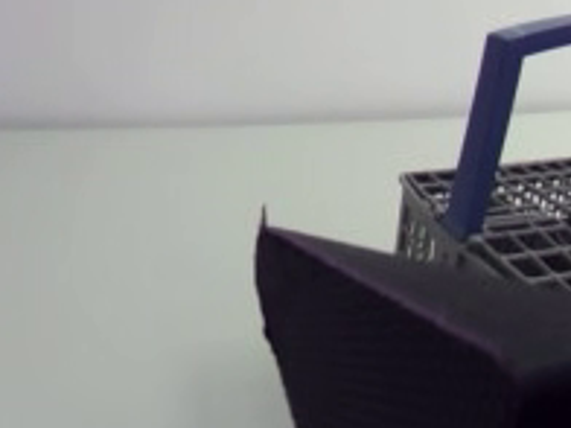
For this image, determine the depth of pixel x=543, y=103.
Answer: 94.7 cm
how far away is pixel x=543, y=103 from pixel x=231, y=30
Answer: 49.8 cm
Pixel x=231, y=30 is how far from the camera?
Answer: 77.4 cm
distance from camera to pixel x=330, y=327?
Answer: 8.2 cm
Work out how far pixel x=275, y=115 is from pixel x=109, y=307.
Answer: 45.7 cm
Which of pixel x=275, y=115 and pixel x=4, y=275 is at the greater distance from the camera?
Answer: pixel x=275, y=115
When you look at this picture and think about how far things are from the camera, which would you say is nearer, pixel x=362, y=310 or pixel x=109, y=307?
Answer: pixel x=362, y=310
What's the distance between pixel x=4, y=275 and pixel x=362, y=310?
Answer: 43.4 cm
